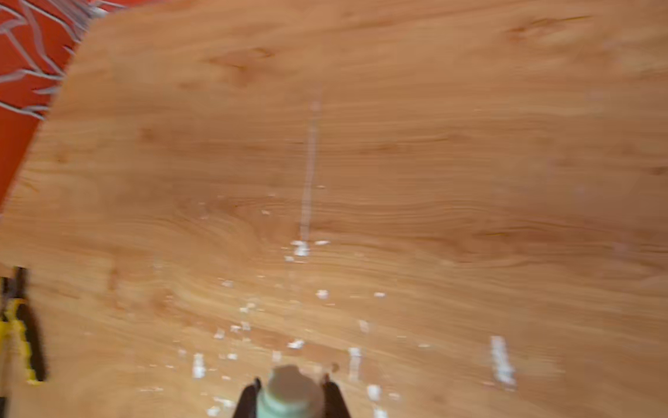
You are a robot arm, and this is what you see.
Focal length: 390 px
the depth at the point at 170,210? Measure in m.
Maybe 0.451 m.
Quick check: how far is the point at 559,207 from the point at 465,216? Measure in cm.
Straight line: 6.3 cm.
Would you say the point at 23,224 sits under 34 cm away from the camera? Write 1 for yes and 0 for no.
0
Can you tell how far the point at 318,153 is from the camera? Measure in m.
Approximately 0.400 m.
